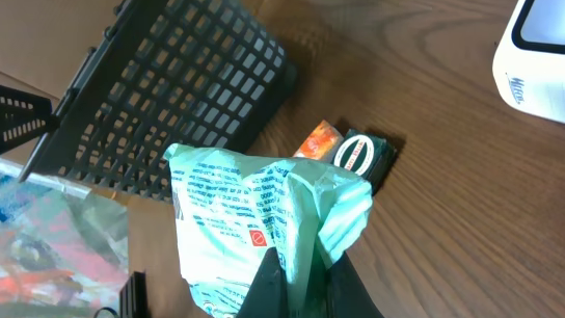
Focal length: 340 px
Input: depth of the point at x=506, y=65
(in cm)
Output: Approx. 25.7 cm
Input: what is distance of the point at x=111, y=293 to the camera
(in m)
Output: Approx. 1.154 m
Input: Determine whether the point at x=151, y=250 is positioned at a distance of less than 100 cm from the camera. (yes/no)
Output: Yes
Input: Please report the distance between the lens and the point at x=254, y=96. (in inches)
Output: Approx. 22.3 in
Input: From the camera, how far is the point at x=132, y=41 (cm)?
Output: Approx. 43.7 cm
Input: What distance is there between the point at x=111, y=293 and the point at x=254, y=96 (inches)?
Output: Approx. 37.9 in
